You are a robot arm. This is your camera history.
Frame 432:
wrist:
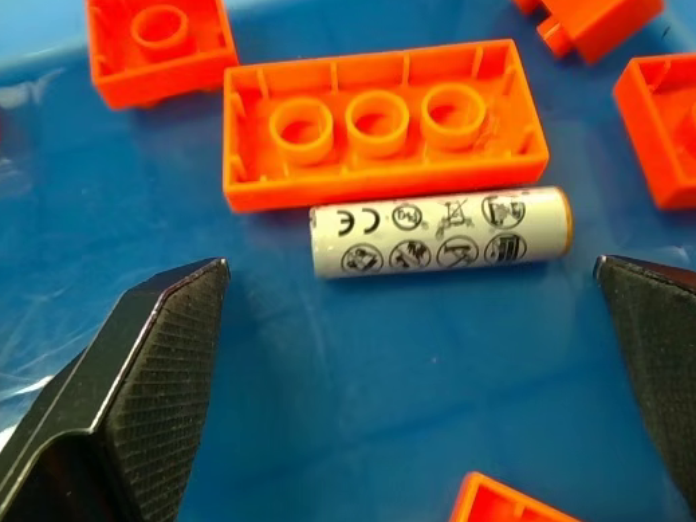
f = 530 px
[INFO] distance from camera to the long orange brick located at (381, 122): 112 mm.
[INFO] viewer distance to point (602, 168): 119 mm.
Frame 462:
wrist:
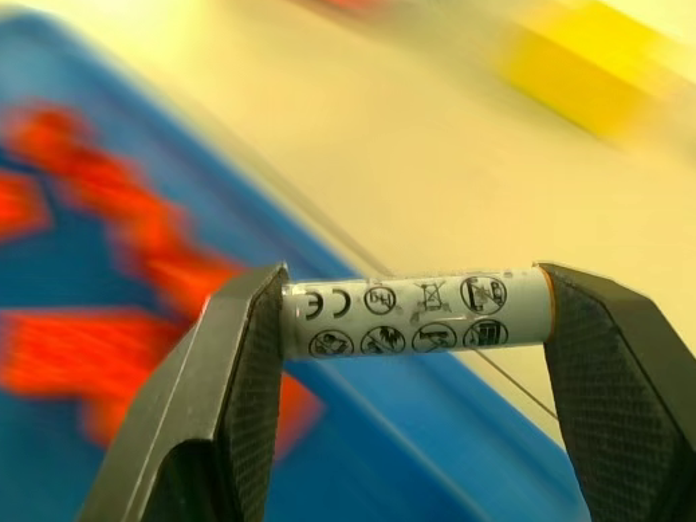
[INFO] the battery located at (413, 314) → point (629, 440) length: 36 mm.
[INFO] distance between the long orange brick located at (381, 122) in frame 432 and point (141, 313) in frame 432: 65 mm.
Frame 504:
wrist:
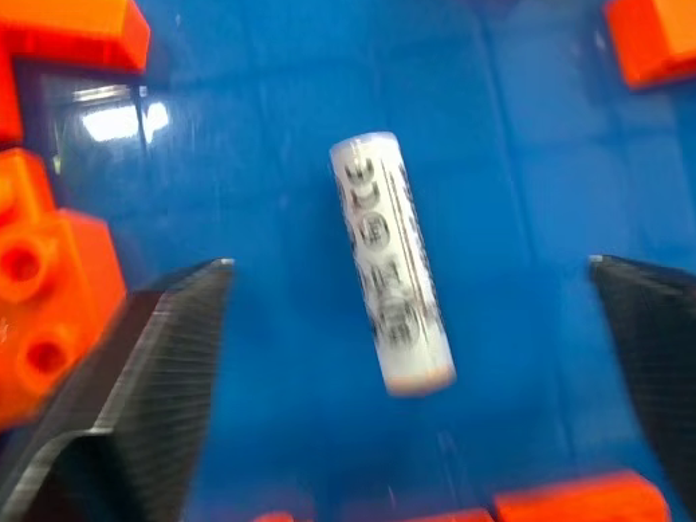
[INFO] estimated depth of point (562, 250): 129 mm.
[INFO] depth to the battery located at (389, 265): 110 mm.
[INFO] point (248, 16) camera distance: 128 mm.
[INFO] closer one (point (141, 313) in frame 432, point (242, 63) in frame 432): Point (141, 313) in frame 432.
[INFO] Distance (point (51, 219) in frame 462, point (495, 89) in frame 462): 324 mm.
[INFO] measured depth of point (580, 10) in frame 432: 116 mm.
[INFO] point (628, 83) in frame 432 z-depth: 114 mm.
